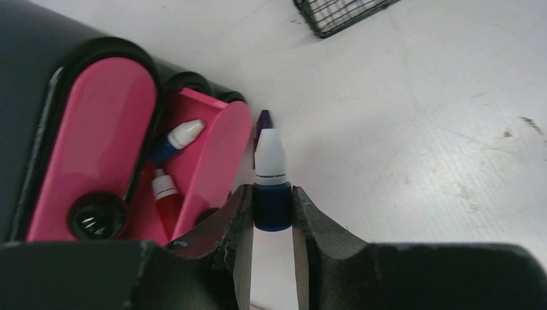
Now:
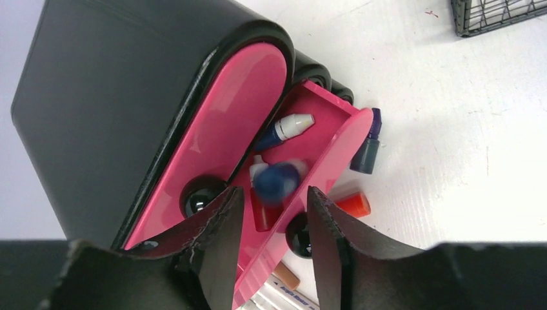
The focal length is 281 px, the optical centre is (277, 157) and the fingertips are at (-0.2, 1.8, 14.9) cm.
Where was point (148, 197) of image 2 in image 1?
[28, 219]
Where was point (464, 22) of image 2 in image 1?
[313, 25]
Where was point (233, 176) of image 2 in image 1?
[132, 192]
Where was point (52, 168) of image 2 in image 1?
out of view
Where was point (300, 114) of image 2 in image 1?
[189, 121]
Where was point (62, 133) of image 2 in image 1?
out of view
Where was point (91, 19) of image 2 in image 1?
out of view
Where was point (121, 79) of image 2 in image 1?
out of view
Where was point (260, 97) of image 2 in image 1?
[132, 109]
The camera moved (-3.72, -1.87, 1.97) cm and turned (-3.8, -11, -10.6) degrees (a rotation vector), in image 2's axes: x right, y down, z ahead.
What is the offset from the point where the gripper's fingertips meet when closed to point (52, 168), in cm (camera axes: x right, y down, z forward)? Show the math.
Match in image 1: out of view, so can't triangulate
Depth by eye ≈ 20.3 cm
Right of the camera ≈ -16.5 cm
Down from the camera ≈ 0.8 cm
Offset = (right, down, depth) - fingertips = (-16.5, 0.8, 20.3) - (-0.2, 1.8, 14.9) = (-16.3, -1.0, 5.4) cm
Between the fingers? no
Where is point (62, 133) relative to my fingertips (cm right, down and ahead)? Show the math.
Match in image 1: out of view, so can't triangulate
Depth by eye ≈ 19.4 cm
Right of the camera ≈ -15.1 cm
Down from the camera ≈ -1.7 cm
Offset = (right, down, depth) - fingertips = (-15.1, -1.7, 19.4) - (-0.2, 1.8, 14.9) = (-14.9, -3.5, 4.5) cm
Between the fingers? no
